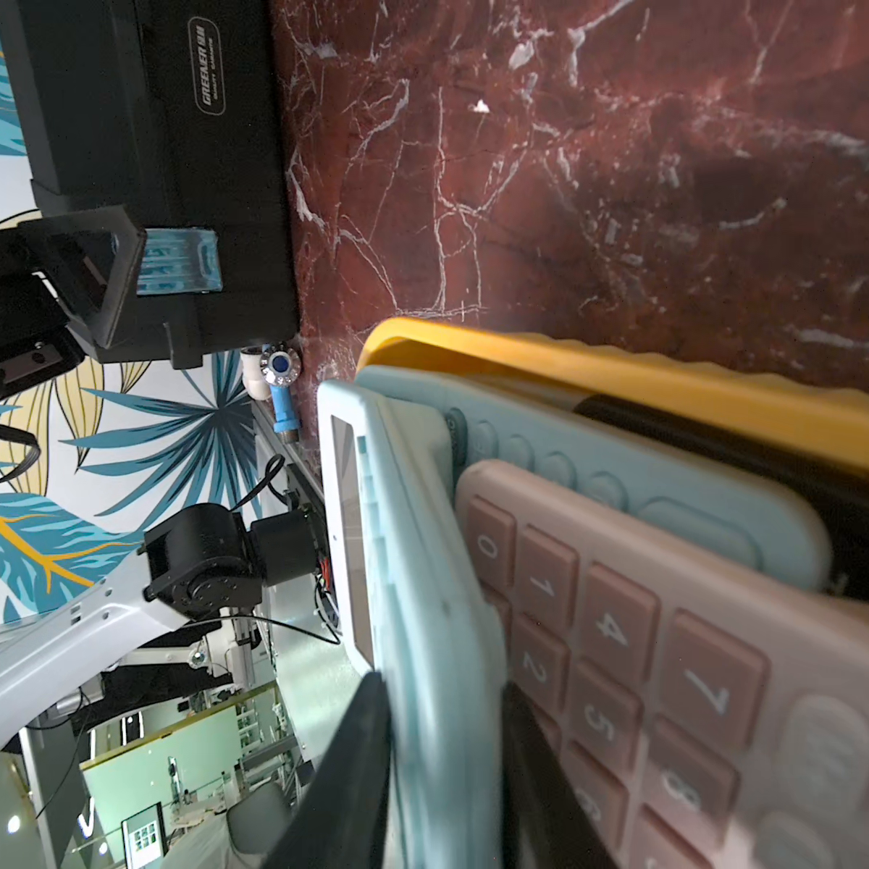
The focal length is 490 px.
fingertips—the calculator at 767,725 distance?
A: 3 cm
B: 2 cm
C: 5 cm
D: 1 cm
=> C
